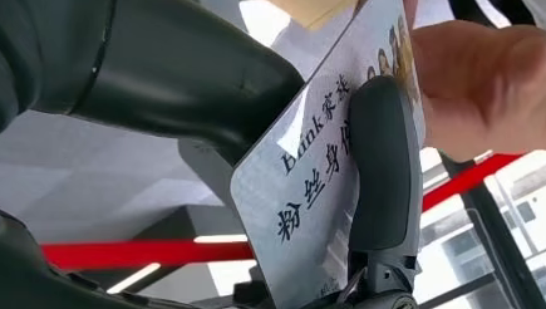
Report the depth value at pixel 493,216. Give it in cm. 344 cm
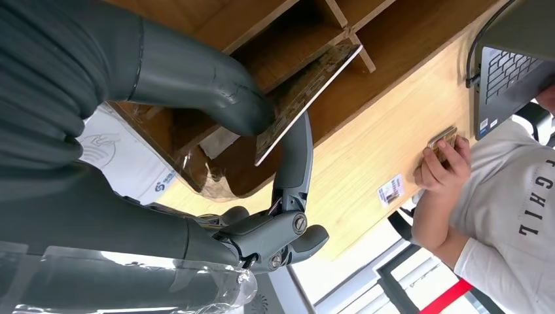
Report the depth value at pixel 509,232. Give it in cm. 66 cm
